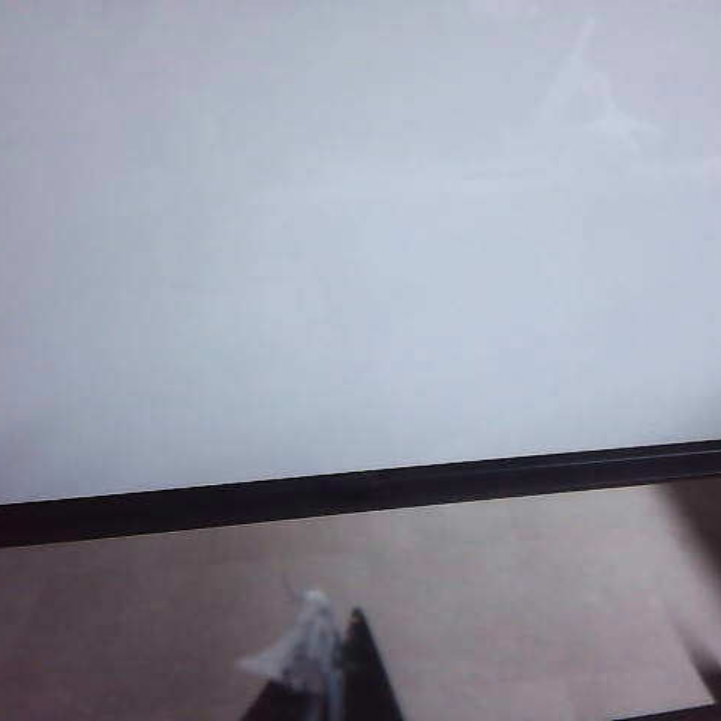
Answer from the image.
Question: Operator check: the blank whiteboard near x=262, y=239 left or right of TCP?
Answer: left

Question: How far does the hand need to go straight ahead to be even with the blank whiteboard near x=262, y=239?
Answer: approx. 31.1 centimeters

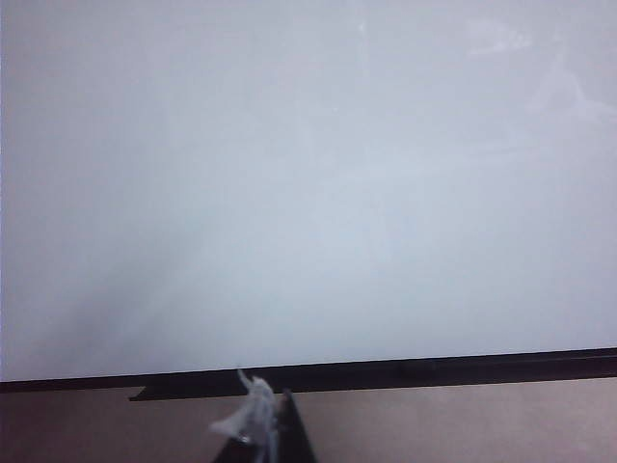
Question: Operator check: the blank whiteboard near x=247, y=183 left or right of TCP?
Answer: left

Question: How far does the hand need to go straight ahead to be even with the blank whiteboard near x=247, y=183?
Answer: approx. 32.3 centimeters

